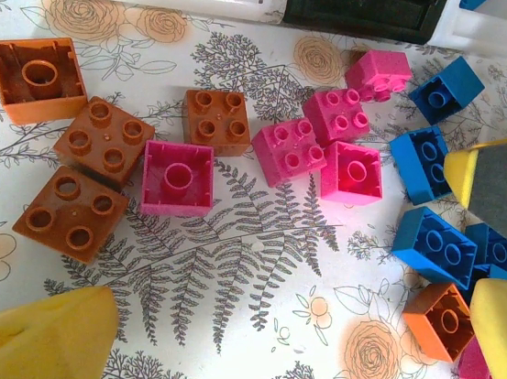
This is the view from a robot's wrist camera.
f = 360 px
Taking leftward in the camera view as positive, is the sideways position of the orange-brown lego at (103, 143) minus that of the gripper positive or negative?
positive
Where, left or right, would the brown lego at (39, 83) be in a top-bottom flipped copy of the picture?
left
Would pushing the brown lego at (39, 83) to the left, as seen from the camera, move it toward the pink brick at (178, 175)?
no
